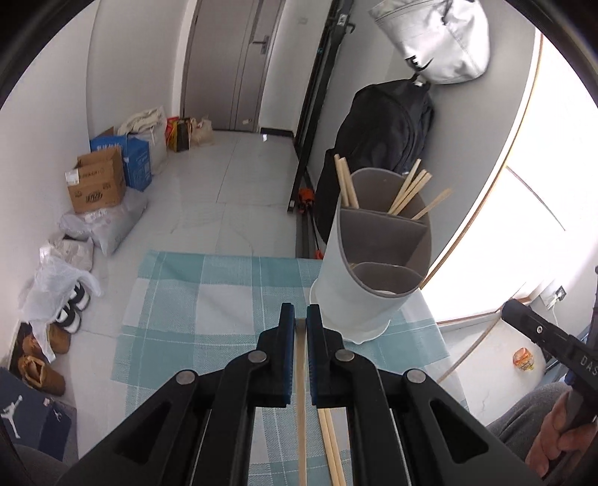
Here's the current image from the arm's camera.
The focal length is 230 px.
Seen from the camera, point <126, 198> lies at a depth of 84 centimetres.
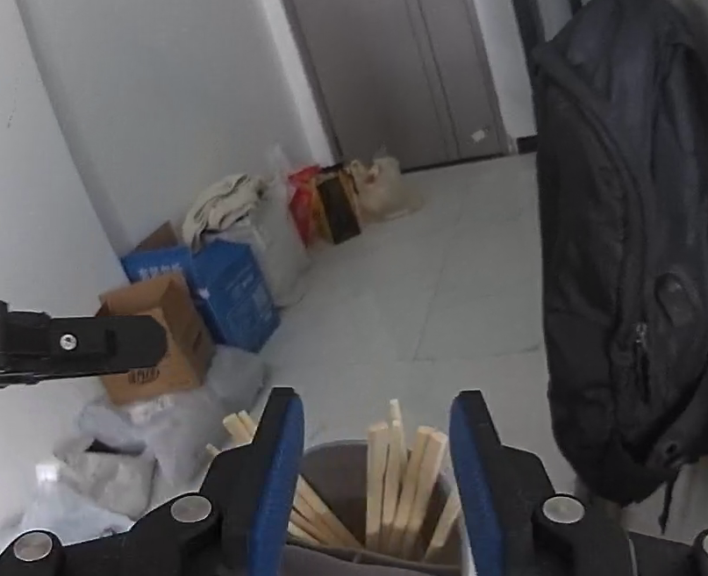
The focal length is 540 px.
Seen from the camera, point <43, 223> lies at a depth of 117 centimetres.
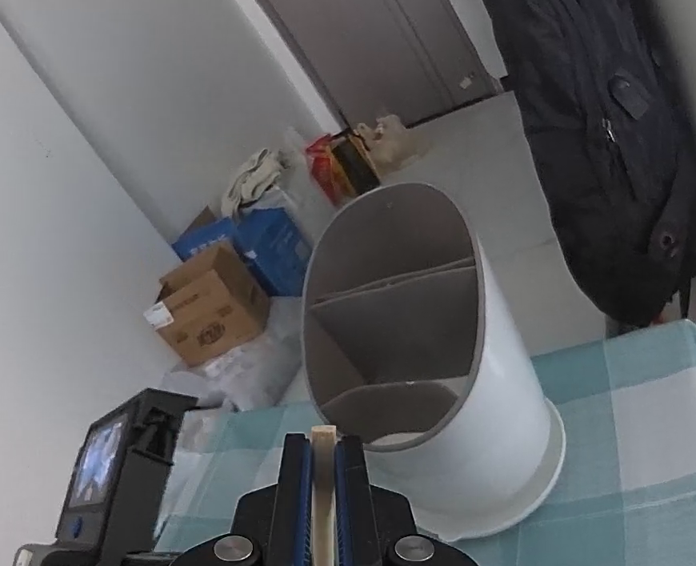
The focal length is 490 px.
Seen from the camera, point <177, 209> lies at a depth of 158 centimetres.
